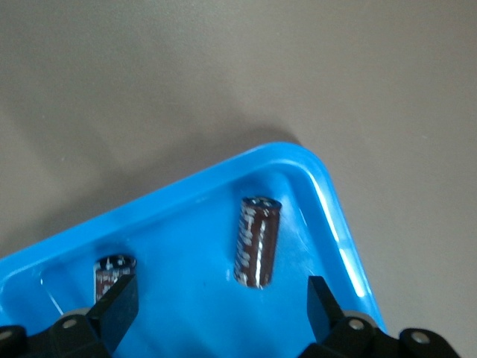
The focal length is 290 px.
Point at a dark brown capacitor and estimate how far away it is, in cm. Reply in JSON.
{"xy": [257, 240], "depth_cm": 19.4}
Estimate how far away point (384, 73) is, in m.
0.207
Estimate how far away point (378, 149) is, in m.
0.218
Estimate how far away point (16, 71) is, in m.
0.200
